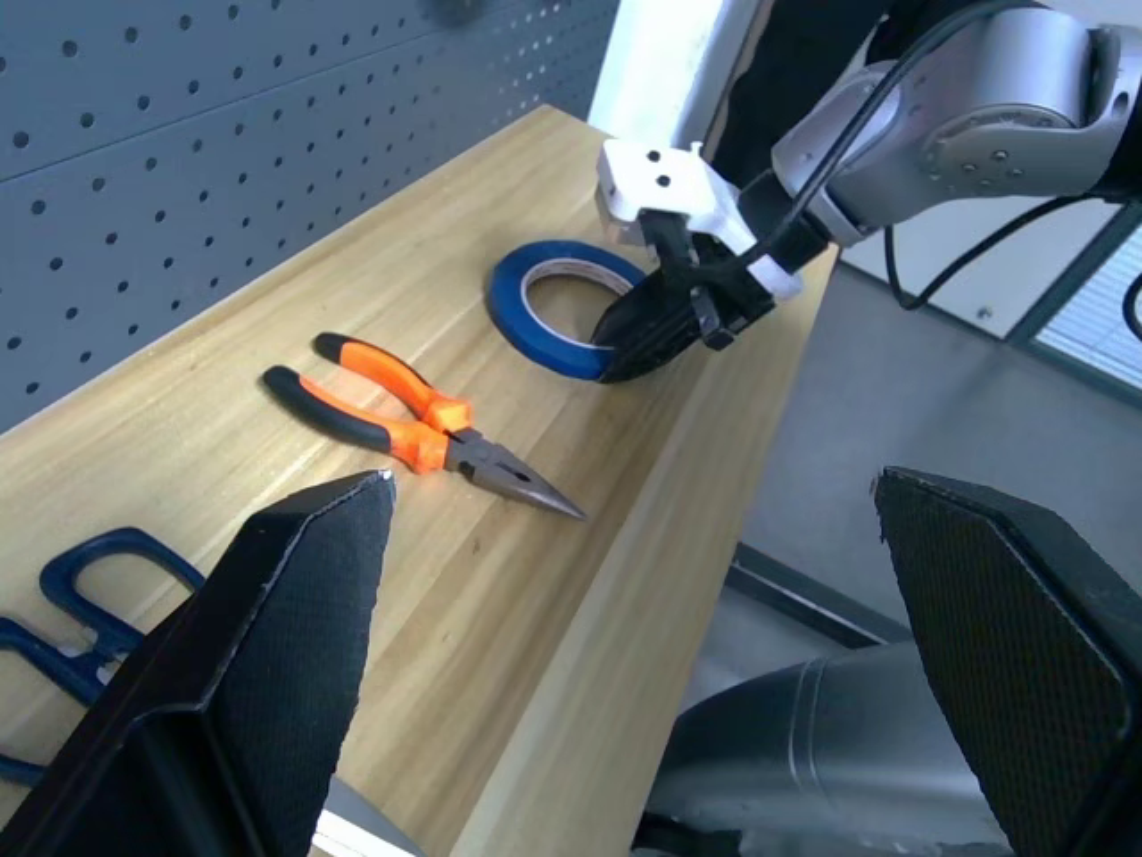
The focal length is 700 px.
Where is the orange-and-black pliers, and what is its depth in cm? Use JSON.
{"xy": [441, 441], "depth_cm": 31.4}
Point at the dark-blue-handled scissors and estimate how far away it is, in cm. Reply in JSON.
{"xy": [81, 673], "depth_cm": 22.0}
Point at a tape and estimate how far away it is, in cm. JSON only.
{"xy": [525, 266], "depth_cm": 42.1}
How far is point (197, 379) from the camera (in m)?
0.314
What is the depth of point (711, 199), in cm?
33.1
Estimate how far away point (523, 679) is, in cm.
26.0
